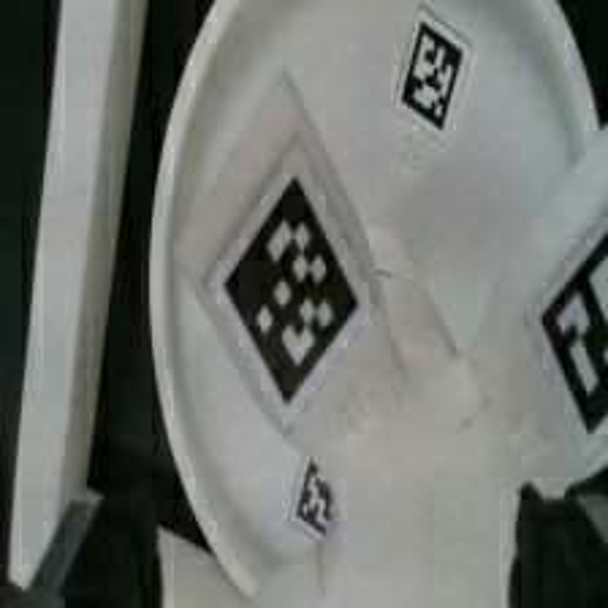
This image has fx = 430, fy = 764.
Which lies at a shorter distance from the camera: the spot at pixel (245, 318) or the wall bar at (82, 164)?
The spot at pixel (245, 318), I think.
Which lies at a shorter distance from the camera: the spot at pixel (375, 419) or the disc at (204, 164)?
The spot at pixel (375, 419), I think.
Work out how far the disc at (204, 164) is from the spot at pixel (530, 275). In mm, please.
roughly 144 mm
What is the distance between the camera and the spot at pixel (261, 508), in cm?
It's about 21.9 cm away.
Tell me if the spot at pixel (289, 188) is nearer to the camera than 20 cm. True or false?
true
